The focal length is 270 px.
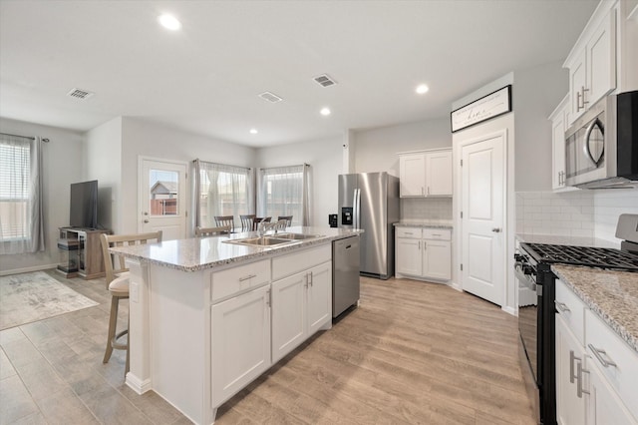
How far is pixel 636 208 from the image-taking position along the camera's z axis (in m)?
1.81

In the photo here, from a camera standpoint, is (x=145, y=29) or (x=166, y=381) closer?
(x=166, y=381)

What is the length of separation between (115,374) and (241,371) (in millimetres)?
1048

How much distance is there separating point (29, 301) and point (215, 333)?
12.0ft

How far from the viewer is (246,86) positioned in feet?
11.0

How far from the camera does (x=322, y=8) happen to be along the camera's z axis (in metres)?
2.04

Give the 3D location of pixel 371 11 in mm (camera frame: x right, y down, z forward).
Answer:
(405, -1555, 2076)

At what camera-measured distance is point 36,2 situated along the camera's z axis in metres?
1.98

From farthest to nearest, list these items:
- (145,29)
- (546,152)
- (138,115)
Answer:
(138,115)
(546,152)
(145,29)

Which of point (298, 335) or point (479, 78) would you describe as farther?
point (479, 78)

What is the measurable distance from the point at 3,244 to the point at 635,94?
7500 millimetres

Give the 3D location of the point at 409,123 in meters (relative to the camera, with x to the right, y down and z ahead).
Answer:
(1.64, -1.62, 4.86)

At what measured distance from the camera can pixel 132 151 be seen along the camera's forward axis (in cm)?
454

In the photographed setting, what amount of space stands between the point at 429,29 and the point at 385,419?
9.55ft

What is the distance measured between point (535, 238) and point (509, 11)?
191 cm

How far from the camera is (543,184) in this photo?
9.42 ft

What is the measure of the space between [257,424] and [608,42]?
2.74 meters

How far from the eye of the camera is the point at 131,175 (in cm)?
453

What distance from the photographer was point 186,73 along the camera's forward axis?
303 centimetres

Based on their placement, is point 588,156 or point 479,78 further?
point 479,78

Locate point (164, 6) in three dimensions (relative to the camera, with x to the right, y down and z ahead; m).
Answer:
(-1.15, -1.54, 2.01)

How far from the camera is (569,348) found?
1128 mm

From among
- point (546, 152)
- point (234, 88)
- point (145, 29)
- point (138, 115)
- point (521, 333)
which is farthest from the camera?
point (138, 115)
